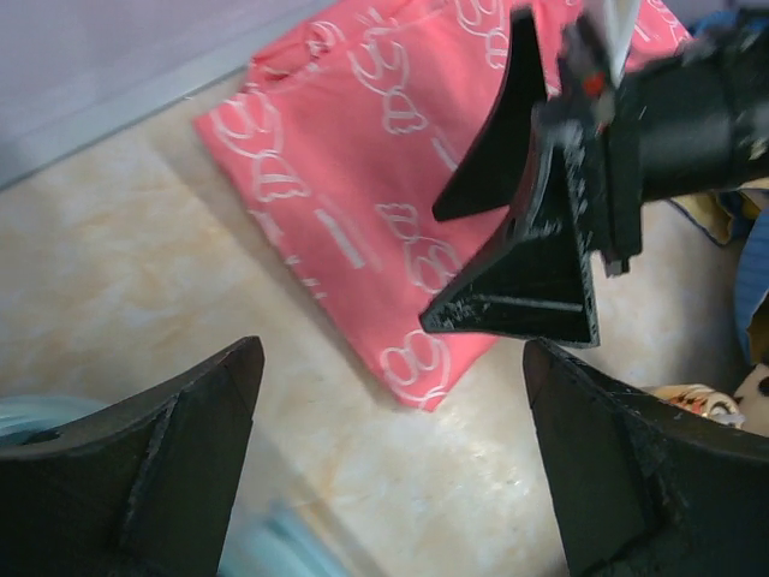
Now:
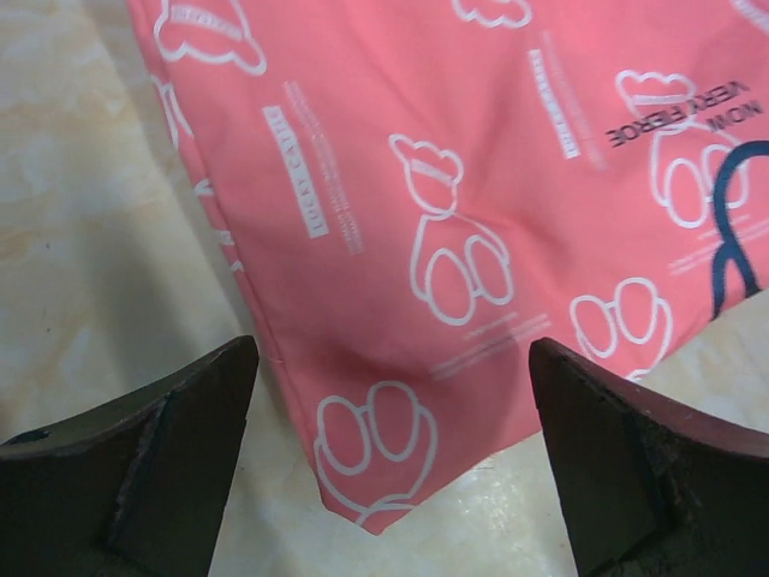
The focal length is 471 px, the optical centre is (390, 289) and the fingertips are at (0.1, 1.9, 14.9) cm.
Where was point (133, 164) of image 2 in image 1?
[235, 257]
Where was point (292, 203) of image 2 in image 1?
[342, 254]
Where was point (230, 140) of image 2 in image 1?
[304, 231]
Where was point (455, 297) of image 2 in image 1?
[433, 279]
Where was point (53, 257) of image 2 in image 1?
[208, 322]
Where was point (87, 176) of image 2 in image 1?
[212, 271]
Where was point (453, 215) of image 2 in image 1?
[419, 238]
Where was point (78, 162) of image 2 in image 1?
[205, 266]
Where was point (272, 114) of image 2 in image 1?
[320, 213]
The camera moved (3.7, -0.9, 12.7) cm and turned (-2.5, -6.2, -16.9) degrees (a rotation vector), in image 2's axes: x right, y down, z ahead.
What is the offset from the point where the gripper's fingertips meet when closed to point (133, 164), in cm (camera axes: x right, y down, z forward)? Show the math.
In image 1: (235, 257)
Lens distortion: small
Corrected for the turn = (235, 257) rotated by (2.5, 6.2, 16.9) degrees = (307, 202)
Parallax in x = 307 - 133 = 174 px
Pixels from centre = 307 - 390 = -83 px
Depth = (focal length × move right - pixels from centre × move ahead) / parallax = (471 × 3.7 - (-83) × 12.7) / 174 = (1742.7 - (-1054.1)) / 174 = 2796.8 / 174 = 16.1 cm
Right of the camera = (x - centre x) × depth / focal length = (133 - 390) × 16.1 / 471 = -8.8 cm
Down from the camera = (y - centre y) × depth / focal length = (164 - 289) × 16.1 / 471 = -4.3 cm
From the fingertips = (right, down, depth) - fingertips = (-8.8, -4.3, 16.1) - (0.1, 1.9, 14.9) = (-8.9, -6.2, 1.2) cm
Would the fingertips close on that exact spot? no
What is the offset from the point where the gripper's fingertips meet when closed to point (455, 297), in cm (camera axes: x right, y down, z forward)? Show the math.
In image 1: (433, 279)
Lens distortion: small
Corrected for the turn = (433, 279) rotated by (2.5, 6.2, 16.9) degrees = (489, 279)
Parallax in x = 489 - 455 = 34 px
Pixels from centre = 489 - 390 = 99 px
Depth = (focal length × move right - pixels from centre × move ahead) / parallax = (471 × 3.7 - 99 × 12.7) / 34 = (1742.7 - 1257.3) / 34 = 485.4 / 34 = 14.3 cm
Right of the camera = (x - centre x) × depth / focal length = (455 - 390) × 14.3 / 471 = 2.0 cm
Down from the camera = (y - centre y) × depth / focal length = (297 - 289) × 14.3 / 471 = 0.2 cm
From the fingertips = (right, down, depth) - fingertips = (2.0, 0.2, 14.3) - (0.1, 1.9, 14.9) = (1.9, -1.7, -0.6) cm
Would the fingertips close on that exact spot? maybe
